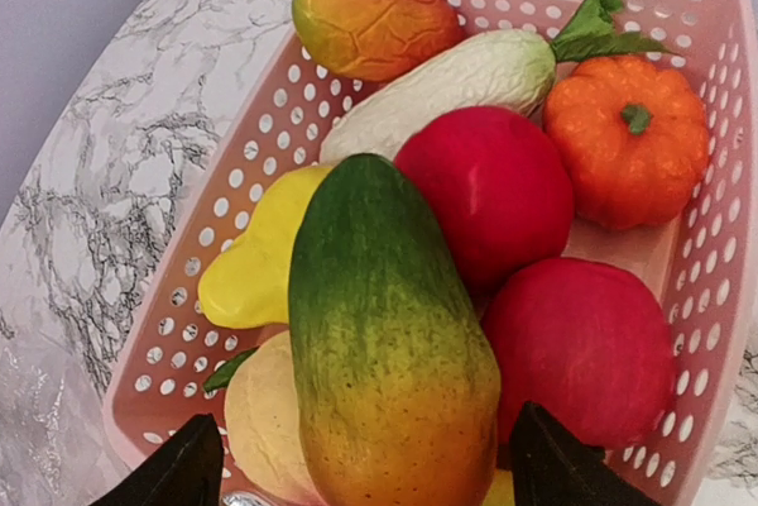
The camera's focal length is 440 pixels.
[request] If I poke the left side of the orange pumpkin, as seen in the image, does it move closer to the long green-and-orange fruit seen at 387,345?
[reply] no
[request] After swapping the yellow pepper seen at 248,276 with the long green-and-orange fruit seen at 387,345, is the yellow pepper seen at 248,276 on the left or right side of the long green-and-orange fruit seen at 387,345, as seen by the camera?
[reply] right
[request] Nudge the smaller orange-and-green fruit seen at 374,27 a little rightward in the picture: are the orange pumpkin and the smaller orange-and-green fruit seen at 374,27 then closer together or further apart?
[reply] closer together
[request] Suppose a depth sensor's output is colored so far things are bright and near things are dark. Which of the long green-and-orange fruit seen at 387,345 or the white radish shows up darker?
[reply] the long green-and-orange fruit
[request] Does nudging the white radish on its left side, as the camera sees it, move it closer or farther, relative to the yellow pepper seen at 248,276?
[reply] farther
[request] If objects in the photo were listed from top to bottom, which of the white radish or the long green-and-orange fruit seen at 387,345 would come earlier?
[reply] the white radish
